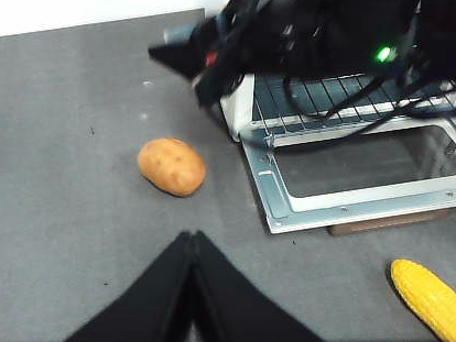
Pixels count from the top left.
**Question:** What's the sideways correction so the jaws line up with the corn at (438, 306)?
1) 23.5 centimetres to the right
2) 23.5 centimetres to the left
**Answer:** 1)

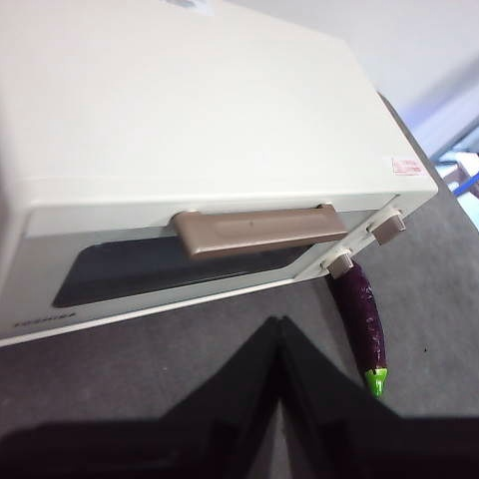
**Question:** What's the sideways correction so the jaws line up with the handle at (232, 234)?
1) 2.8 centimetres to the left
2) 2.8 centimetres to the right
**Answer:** 1)

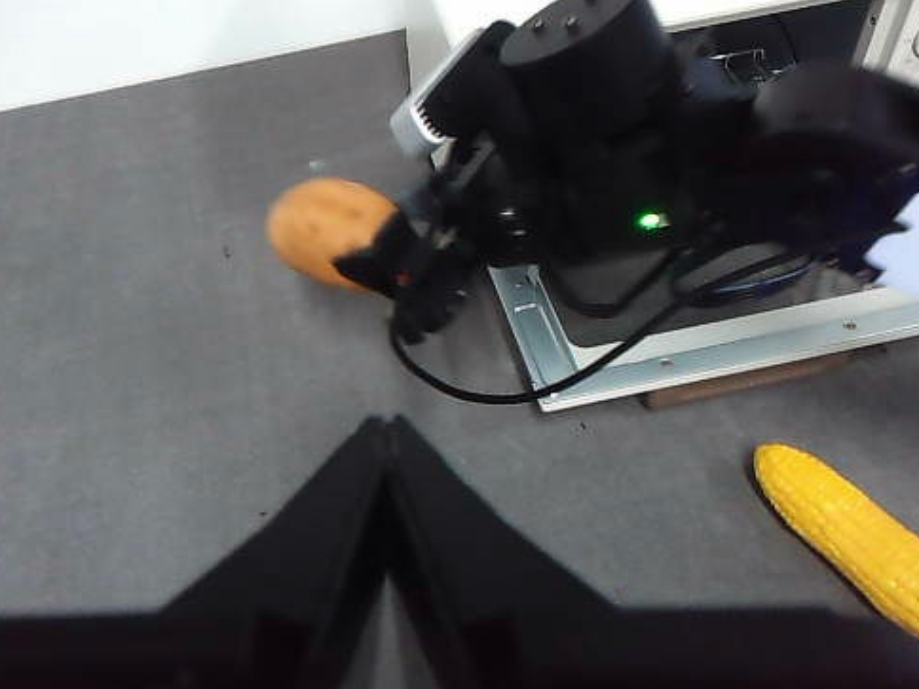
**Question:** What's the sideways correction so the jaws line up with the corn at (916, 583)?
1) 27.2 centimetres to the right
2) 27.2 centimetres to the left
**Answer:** 1)

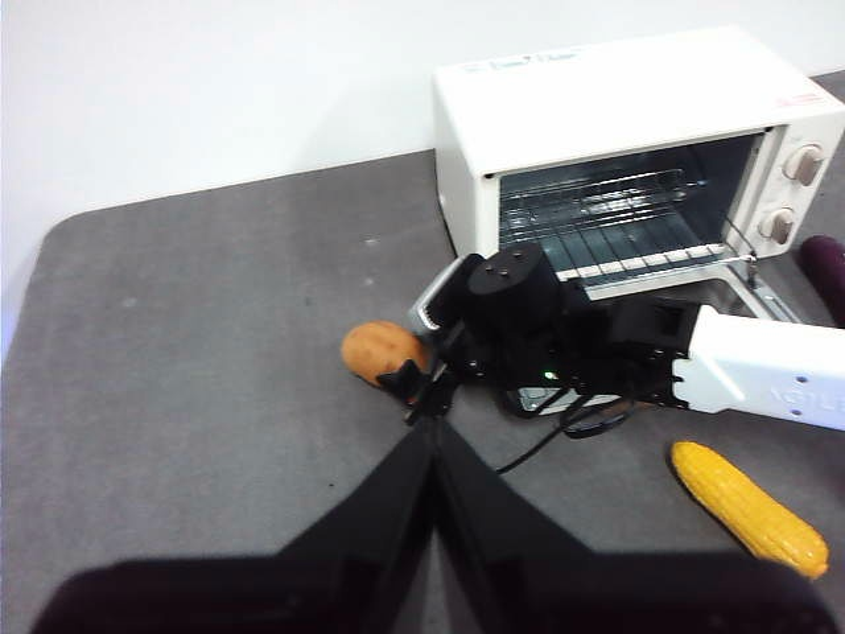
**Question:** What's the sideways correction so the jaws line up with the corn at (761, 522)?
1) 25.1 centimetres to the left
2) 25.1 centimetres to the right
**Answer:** 2)

